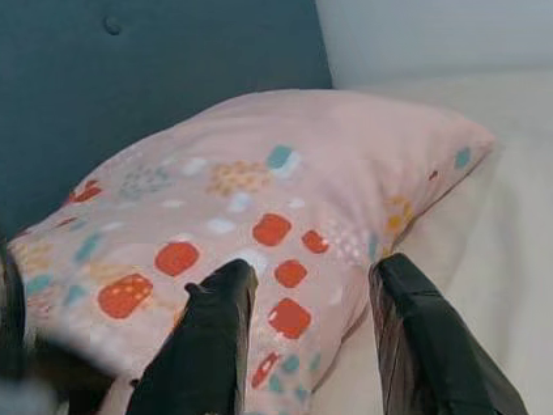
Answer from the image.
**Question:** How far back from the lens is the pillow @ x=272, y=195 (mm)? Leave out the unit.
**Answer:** 423

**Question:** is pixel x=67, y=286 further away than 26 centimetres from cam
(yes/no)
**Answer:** yes

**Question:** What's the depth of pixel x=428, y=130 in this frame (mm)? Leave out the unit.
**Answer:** 544

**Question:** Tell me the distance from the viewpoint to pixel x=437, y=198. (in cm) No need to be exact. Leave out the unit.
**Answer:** 57

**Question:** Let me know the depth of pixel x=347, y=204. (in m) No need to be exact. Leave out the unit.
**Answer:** 0.44

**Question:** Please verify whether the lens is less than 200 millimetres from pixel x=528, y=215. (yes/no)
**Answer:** no

